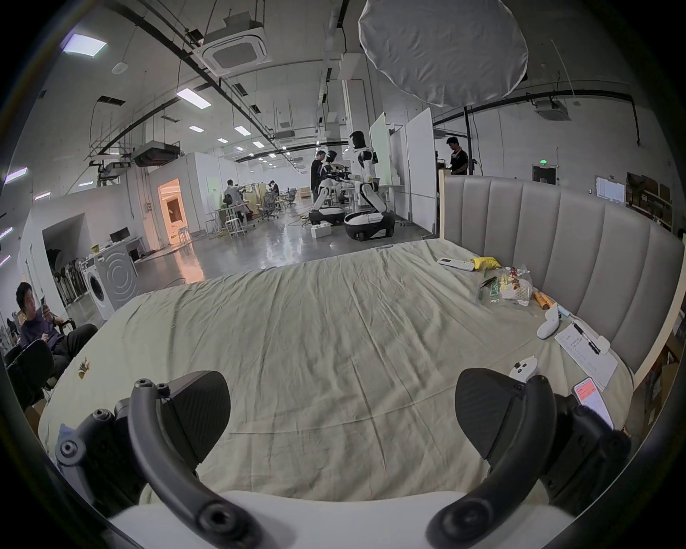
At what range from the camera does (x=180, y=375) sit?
355 mm

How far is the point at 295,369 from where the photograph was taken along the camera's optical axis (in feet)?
1.277

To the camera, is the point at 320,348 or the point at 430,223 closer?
the point at 320,348

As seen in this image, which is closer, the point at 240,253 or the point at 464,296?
the point at 464,296

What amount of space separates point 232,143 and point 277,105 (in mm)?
2158

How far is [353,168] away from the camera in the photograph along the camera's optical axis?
2694 mm

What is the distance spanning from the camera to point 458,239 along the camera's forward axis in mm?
916

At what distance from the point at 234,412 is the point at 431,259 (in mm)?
843

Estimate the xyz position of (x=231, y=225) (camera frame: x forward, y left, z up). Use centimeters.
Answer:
(493.3, 307.8, 134.3)

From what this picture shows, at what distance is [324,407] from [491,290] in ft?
1.936

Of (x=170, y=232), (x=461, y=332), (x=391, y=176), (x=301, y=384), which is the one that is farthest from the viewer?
(x=170, y=232)

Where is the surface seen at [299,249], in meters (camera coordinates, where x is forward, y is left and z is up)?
(3.025, 0.667, 0.385)

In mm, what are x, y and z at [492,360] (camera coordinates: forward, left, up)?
(327, -313, -180)

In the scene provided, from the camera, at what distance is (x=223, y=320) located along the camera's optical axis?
572mm

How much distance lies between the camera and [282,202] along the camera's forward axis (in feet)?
20.849

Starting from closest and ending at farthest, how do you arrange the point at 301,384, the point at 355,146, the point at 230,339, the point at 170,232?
the point at 301,384
the point at 230,339
the point at 355,146
the point at 170,232

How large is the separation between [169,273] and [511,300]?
4690 millimetres

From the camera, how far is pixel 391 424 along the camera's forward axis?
26.3cm

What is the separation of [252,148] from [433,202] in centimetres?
689.8

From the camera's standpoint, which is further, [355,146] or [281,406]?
[355,146]

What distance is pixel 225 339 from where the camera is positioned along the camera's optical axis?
0.485 meters

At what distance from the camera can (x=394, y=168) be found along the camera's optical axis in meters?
3.586

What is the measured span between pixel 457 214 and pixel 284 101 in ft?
24.592
